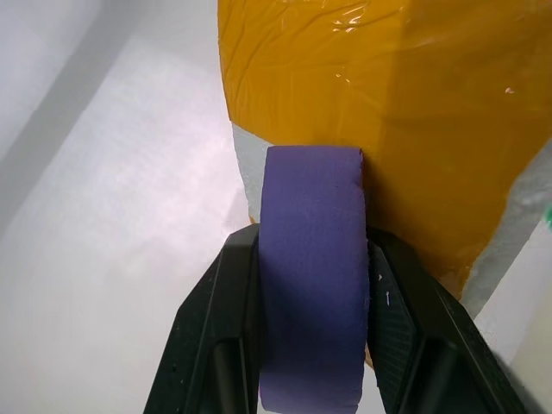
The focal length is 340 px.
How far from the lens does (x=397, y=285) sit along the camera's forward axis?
0.066m

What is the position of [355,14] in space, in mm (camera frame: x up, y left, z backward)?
(43, -18, -75)

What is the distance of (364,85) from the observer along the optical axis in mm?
82

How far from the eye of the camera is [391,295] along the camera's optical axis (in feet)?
0.222

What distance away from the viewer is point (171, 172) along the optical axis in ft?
1.504

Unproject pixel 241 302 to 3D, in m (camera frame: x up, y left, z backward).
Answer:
(-0.018, 0.006, -0.063)

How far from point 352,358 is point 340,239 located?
0.026 m

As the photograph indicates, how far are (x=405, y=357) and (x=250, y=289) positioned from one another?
0.031 m

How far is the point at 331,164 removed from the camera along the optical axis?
0.081 metres

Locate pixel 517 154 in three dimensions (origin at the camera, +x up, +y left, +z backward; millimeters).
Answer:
(12, -55, -77)

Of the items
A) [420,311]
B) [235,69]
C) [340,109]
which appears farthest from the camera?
[235,69]

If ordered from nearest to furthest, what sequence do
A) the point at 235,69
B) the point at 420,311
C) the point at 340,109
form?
the point at 420,311, the point at 340,109, the point at 235,69

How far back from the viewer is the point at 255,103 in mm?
113

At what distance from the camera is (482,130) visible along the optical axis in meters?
0.077

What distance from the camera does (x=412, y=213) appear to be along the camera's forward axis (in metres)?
0.083

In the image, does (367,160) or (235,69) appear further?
(235,69)

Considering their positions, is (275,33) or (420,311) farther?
(275,33)

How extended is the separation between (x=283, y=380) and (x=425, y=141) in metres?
0.064

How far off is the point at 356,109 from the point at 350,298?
0.146ft

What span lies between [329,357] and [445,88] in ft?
0.210

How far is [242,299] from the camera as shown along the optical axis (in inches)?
2.51

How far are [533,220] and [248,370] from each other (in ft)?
0.267
